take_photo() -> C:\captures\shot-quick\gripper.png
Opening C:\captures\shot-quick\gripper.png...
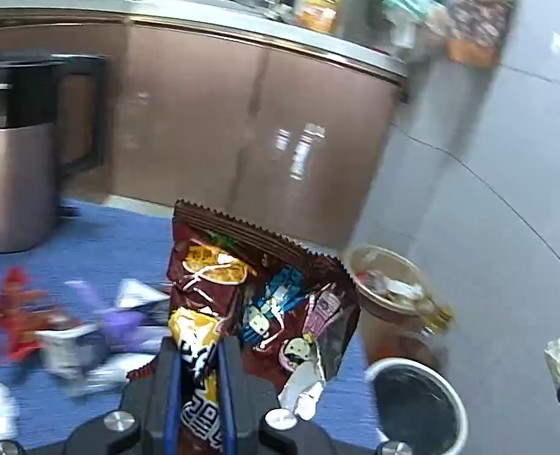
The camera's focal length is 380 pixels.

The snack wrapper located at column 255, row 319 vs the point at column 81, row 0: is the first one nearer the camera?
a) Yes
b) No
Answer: a
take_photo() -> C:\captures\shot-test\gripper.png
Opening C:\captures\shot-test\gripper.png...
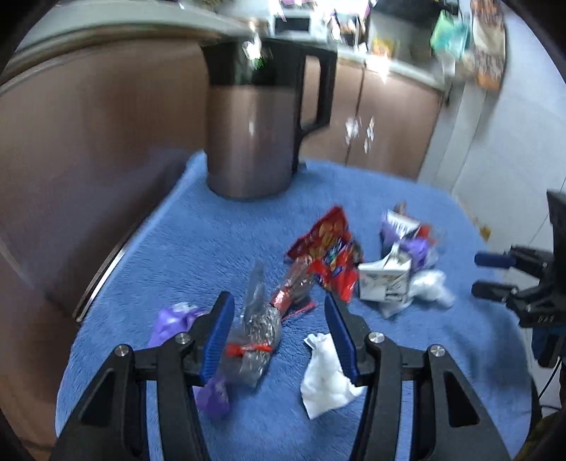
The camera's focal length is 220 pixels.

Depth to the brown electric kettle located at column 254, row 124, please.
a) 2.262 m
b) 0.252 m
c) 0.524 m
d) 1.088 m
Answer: b
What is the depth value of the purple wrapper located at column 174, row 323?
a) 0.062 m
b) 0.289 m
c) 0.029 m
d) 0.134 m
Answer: d
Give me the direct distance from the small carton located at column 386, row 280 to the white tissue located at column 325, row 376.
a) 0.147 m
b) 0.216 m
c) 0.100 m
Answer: c
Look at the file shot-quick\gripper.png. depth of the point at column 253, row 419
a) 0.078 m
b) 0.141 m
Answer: a
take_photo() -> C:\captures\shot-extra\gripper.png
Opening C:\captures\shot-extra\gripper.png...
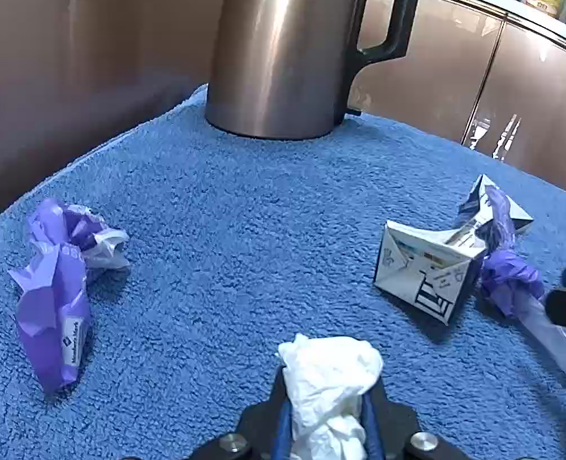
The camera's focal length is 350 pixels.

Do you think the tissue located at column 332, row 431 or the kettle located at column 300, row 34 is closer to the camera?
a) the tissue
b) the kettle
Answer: a
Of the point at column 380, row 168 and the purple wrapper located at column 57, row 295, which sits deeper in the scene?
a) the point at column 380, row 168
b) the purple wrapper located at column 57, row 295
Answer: a
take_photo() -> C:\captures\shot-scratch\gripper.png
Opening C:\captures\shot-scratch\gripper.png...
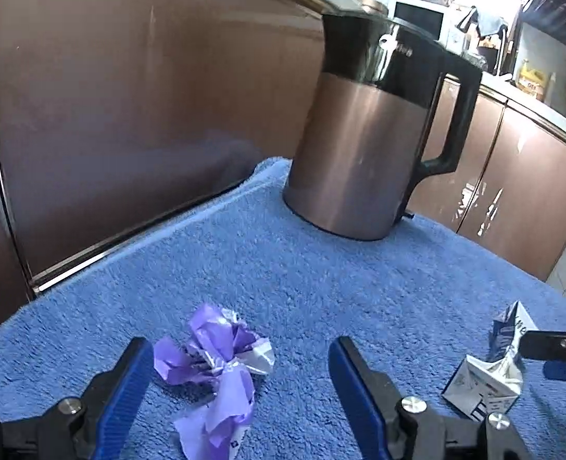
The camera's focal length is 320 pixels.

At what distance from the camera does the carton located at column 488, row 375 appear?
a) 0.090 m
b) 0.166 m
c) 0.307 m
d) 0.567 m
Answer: b
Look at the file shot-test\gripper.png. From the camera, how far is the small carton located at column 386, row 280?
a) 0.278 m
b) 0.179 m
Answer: b
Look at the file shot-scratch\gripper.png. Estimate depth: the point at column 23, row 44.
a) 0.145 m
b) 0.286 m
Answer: a
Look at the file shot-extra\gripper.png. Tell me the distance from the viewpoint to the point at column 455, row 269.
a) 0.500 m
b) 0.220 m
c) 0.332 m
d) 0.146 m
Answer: d
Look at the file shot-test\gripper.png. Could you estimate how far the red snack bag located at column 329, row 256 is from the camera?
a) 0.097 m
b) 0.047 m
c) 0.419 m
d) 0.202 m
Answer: d
